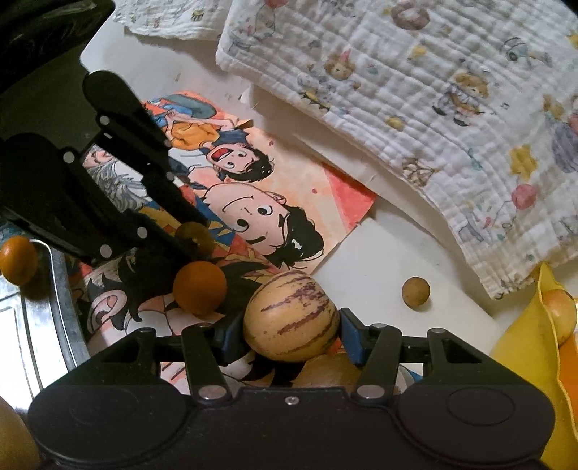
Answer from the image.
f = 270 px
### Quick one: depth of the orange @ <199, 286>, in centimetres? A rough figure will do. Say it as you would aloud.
fifteen centimetres

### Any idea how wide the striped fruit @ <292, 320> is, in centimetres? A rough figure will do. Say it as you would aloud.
five centimetres

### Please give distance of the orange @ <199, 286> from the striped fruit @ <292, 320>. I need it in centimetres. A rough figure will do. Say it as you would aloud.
six centimetres

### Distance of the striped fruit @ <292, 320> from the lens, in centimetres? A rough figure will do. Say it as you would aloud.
twelve centimetres

